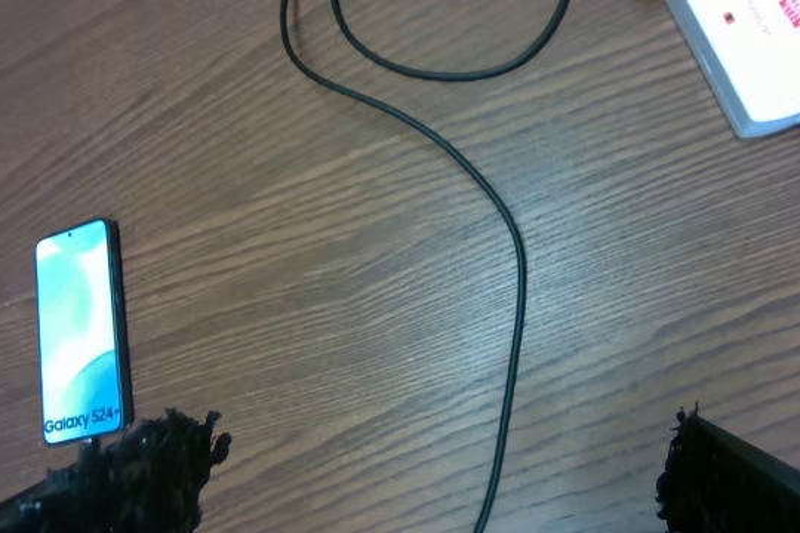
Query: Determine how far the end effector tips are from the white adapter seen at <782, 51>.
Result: About 10.2 in straight-line.
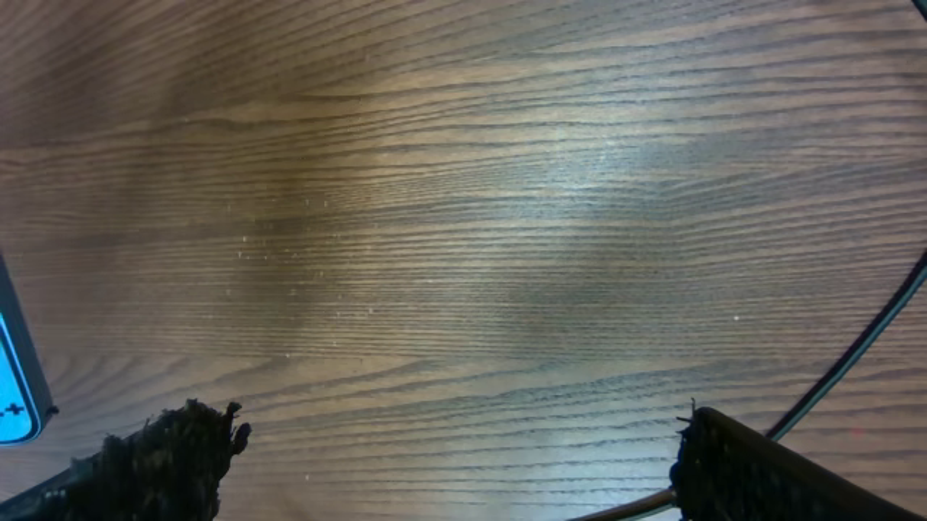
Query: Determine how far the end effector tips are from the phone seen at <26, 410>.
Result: About 5.0 in straight-line.
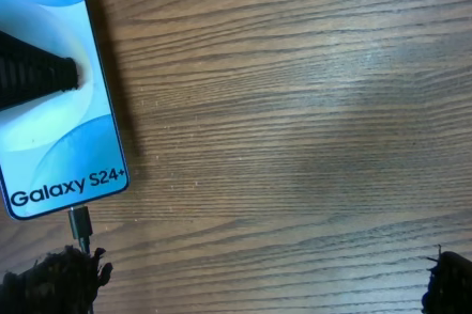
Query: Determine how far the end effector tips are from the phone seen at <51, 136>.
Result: About 7.6 in straight-line.
